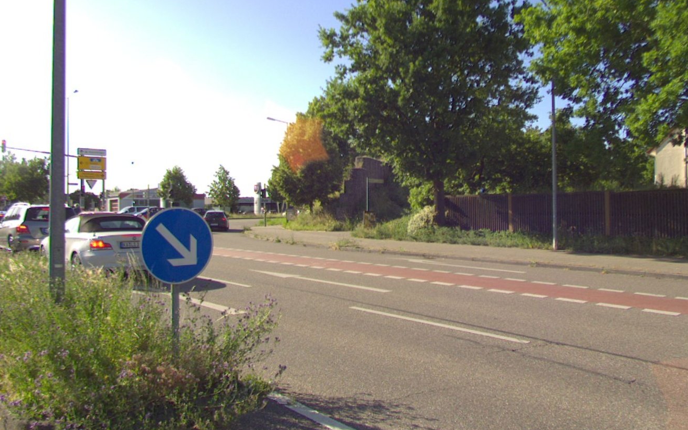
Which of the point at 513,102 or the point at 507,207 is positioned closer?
the point at 507,207

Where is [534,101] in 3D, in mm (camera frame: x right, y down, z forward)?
(8811, -5091, 23529)

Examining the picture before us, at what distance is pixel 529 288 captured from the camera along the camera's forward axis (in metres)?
10.3

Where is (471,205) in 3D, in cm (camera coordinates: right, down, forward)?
(578, -41, 2321)

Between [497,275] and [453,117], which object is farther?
[453,117]

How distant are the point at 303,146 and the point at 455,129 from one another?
16902 millimetres

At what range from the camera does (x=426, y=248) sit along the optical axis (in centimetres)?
1920

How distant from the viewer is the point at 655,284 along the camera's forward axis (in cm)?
1085

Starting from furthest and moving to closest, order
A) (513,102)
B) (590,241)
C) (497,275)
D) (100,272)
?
(513,102)
(590,241)
(497,275)
(100,272)

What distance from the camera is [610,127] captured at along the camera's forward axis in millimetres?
16230

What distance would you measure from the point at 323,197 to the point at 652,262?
83.5 ft

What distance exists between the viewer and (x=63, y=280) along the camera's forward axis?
773 centimetres

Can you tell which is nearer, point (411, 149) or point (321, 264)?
point (321, 264)

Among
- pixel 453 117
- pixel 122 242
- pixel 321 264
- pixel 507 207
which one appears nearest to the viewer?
pixel 122 242

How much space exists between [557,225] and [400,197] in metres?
22.5

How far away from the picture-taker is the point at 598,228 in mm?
19153

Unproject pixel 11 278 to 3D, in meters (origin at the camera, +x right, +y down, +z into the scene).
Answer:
(-4.10, 0.76, 6.67)

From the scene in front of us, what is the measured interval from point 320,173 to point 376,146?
14.0 meters

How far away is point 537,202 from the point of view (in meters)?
20.9

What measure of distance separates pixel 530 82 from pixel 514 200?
16.0ft

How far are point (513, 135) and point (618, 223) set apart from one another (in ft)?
29.6

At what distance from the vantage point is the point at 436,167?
21.1 meters

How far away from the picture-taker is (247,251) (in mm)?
20357
